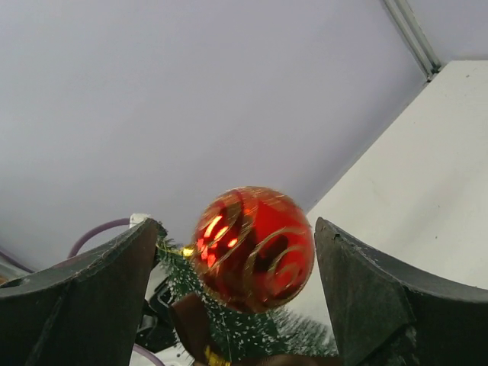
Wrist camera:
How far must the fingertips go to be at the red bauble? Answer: Measured at the fingertips, my distance to the red bauble is 1.2 cm.
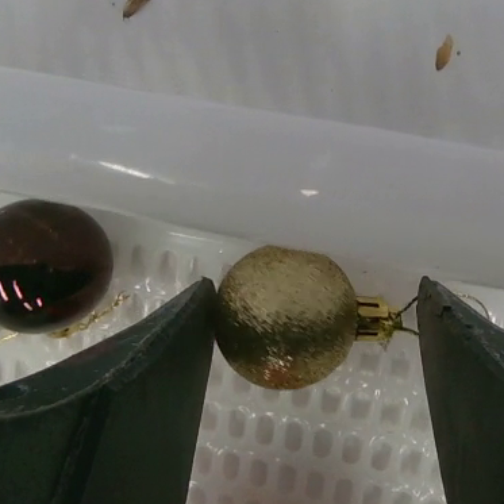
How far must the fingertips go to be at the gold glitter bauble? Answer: Measured at the fingertips, my distance to the gold glitter bauble is 2.2 cm.
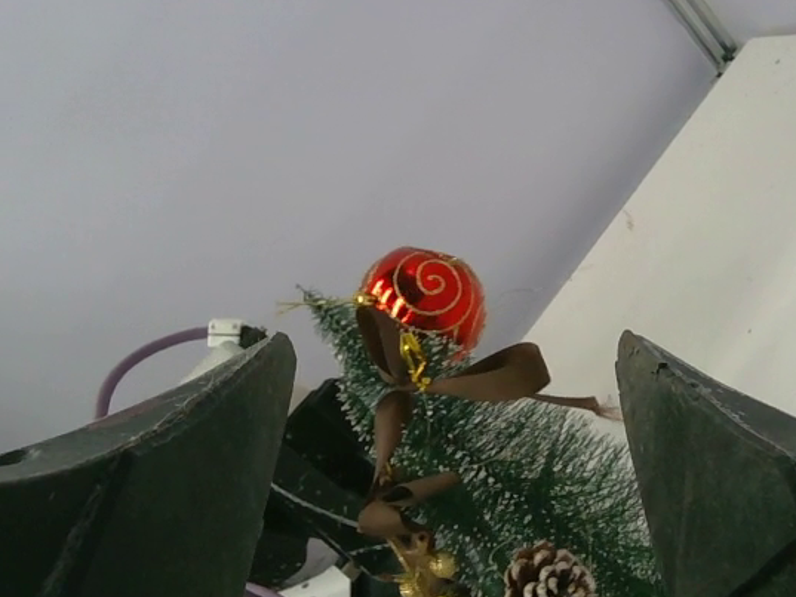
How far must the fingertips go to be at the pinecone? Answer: Measured at the fingertips, my distance to the pinecone is 12.1 cm.
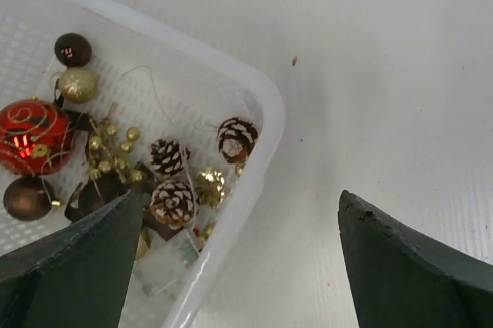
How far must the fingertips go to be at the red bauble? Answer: Measured at the fingertips, my distance to the red bauble is 29.2 cm.
